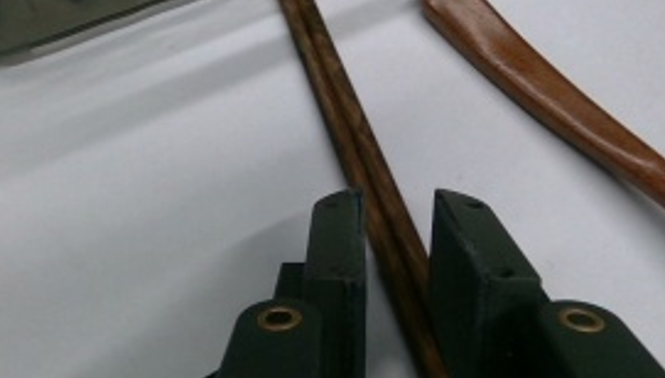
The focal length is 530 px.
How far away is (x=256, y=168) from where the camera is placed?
13.0 cm

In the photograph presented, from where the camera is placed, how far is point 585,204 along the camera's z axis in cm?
13.1

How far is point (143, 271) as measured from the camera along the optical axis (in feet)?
0.38

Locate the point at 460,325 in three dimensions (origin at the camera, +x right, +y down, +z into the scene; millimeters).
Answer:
(19, 20, 78)

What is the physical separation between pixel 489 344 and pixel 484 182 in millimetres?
66

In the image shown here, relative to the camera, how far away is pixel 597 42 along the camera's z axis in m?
0.16

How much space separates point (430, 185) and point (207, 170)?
5.4 centimetres

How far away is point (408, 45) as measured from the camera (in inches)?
5.94

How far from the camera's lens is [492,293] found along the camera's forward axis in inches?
2.81

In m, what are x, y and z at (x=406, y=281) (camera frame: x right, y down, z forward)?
(0.015, 0.019, 0.108)

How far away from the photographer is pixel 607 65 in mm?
153

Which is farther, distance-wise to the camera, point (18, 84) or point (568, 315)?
point (18, 84)

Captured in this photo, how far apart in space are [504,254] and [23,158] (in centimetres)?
11.1

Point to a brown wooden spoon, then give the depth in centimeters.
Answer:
(617, 138), 13.2 centimeters

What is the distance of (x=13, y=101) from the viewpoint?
134 mm

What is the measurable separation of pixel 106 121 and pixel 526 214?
106 mm

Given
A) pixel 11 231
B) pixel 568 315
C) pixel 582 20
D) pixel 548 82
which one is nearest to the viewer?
pixel 568 315

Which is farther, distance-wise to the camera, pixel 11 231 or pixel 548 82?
pixel 548 82
